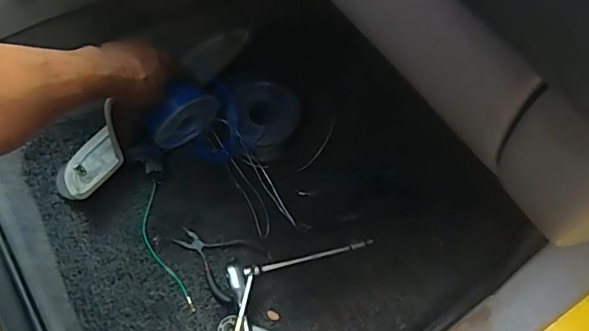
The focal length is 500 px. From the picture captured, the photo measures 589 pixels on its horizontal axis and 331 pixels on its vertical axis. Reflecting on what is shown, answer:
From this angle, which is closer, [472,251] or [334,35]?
[472,251]

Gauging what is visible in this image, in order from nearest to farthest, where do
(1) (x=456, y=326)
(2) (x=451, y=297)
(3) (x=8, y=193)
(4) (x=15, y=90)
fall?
(4) (x=15, y=90) < (1) (x=456, y=326) < (2) (x=451, y=297) < (3) (x=8, y=193)

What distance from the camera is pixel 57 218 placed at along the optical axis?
2.181 ft

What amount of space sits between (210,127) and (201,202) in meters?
0.105

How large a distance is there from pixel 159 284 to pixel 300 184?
221 mm

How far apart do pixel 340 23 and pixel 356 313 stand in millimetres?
396

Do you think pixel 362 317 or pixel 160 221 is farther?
pixel 160 221

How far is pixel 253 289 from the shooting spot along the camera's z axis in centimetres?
61.7

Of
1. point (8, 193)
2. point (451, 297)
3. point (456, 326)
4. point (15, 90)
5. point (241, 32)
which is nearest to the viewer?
point (15, 90)

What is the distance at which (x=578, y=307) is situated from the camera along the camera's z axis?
1.526 feet

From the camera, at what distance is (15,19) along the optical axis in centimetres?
61.0

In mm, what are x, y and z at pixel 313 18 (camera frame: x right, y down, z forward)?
(27, -213, 729)

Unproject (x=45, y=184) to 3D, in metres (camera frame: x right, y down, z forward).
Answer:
(-0.338, 0.026, 0.685)

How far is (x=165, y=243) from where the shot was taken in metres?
0.647

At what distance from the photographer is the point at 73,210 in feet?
2.217

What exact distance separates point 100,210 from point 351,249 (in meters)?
0.339

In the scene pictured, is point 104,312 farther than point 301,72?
No

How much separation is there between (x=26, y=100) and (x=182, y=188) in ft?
1.092

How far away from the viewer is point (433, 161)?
65.7 cm

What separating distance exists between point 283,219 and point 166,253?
155 millimetres

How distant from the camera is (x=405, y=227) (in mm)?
642

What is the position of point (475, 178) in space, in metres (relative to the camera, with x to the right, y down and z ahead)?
(0.226, 0.017, 0.629)

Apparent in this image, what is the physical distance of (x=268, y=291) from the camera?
0.620 m
